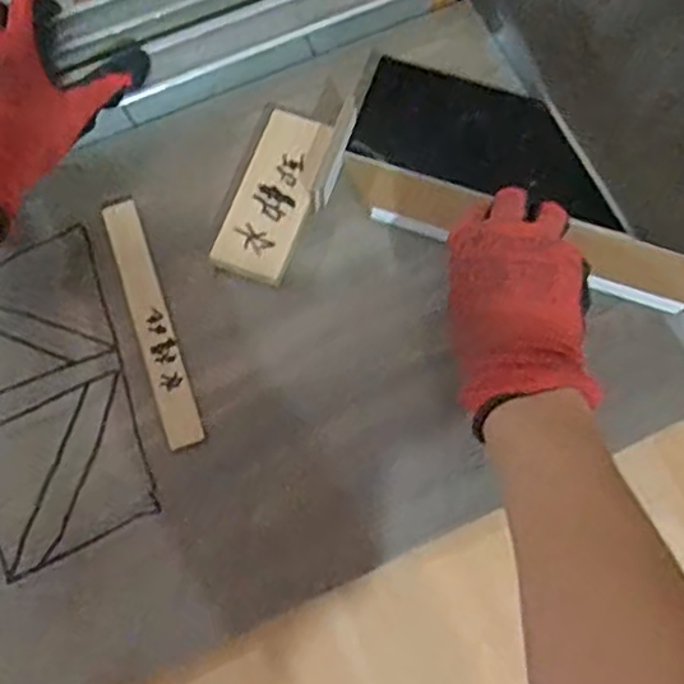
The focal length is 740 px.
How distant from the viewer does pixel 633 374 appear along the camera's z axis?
1.664 ft

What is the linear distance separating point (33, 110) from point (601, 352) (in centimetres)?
40.9

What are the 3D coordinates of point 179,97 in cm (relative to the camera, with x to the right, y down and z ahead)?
(-12.0, -18.0, 53.9)

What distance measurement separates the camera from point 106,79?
19.76 inches

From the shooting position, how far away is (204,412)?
49.2 cm

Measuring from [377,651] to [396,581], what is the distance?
0.043m

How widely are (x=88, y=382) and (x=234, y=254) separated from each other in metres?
0.130

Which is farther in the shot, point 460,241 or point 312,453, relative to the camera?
point 312,453

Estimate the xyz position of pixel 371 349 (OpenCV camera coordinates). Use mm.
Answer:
(20, 4, 499)

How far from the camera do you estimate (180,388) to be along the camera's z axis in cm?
49.4

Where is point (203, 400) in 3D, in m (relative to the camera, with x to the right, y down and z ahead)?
(-0.092, 0.038, 0.493)

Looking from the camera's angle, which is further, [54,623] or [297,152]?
[297,152]

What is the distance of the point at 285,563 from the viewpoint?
47.9 centimetres

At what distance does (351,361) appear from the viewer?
497 millimetres

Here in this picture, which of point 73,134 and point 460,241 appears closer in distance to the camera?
point 460,241

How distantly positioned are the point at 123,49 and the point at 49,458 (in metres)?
0.292

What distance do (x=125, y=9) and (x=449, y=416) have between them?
365 millimetres

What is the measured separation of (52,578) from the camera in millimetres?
468

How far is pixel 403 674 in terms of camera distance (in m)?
0.465

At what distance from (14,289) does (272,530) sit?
0.244m

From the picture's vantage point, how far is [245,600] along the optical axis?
47.4 cm
